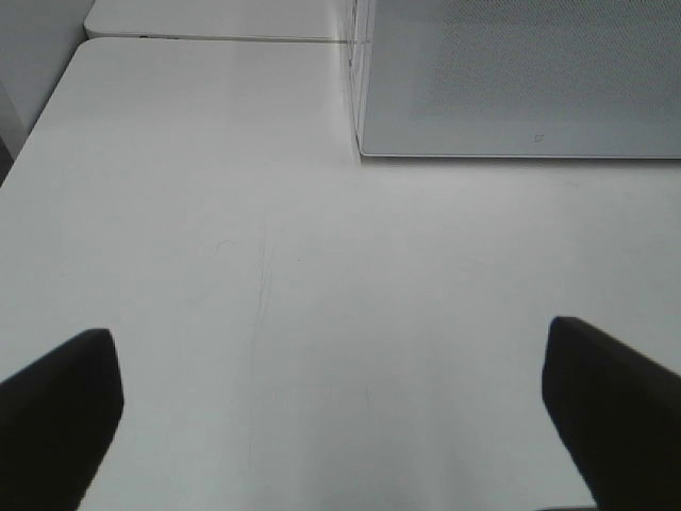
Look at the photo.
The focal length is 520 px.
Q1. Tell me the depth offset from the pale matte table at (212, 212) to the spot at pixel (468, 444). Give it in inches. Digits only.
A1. -5.4

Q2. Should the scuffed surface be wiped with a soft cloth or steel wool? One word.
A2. Cloth

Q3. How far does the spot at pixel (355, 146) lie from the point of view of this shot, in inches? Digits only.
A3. 22.2

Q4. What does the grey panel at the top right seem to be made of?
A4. Perforated metal, perhaps

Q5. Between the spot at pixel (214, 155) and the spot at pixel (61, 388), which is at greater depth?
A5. spot at pixel (214, 155)

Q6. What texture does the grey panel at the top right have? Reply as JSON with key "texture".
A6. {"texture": "fine dotted mesh"}

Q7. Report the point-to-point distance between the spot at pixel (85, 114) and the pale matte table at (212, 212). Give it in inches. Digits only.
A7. 8.5

